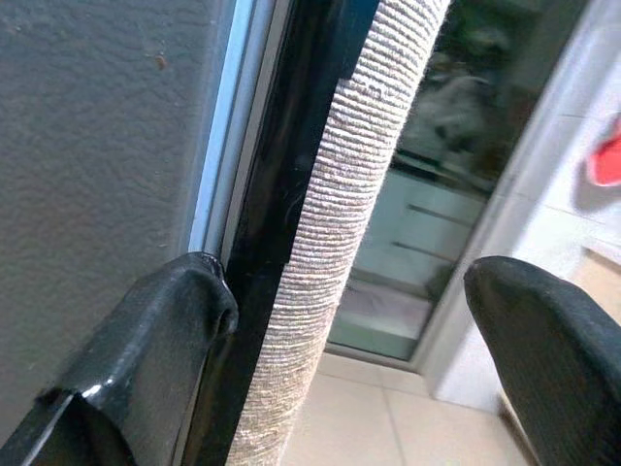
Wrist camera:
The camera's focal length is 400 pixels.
**Question:** Distance of the cloth located at (359, 194) from the lens? Use cm. Tell me briefly.
**Answer:** Around 9.5 centimeters.

**Question:** How far off is the point at (171, 166) from whoever took this picture? Use cm. Answer in a sentence.
**Answer:** The point at (171, 166) sits about 9.3 centimeters away.

**Question:** From this vantage point, how far off is the point at (263, 53)? Use cm. Tell me briefly.
**Answer:** Estimated at 8.0 centimeters.

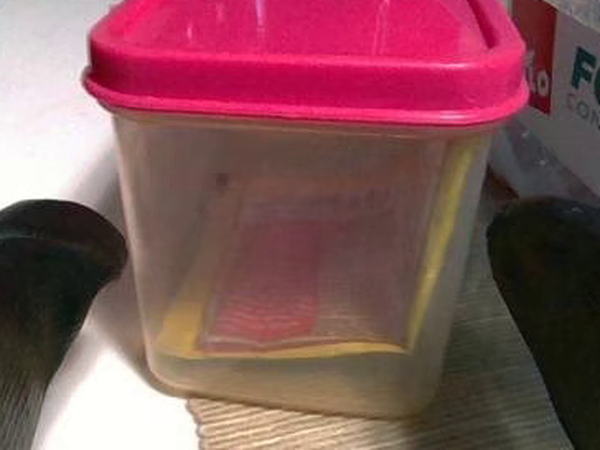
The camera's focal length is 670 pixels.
**Question:** Distance of the point at (396, 444) from the lens? Use cm. Tell me briefly.
**Answer:** Around 12.1 centimeters.

**Question:** How far off is the point at (325, 398) from whoever took this picture? Use cm. Answer in a sentence.
**Answer:** The point at (325, 398) sits about 12.4 centimeters away.

**Question:** From this vantage point, how far off is the point at (595, 131)? Use cm. Tell me briefly.
**Answer:** Estimated at 13.0 centimeters.

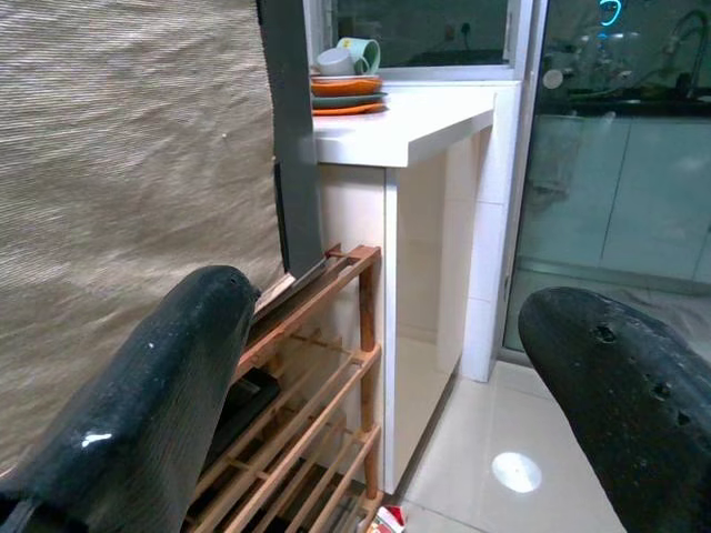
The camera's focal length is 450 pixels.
**Question:** Distance of the point at (609, 430) from the lens? Use cm. Tell me briefly.
**Answer:** Around 7.4 centimeters.

**Question:** How far off is the point at (120, 327) from whoever took this picture? Use cm. Answer in a sentence.
**Answer:** The point at (120, 327) sits about 30.8 centimeters away.

**Question:** From this vantage point, how far off is the point at (688, 471)? Use cm. Tell me briefly.
**Answer:** Estimated at 5.9 centimeters.

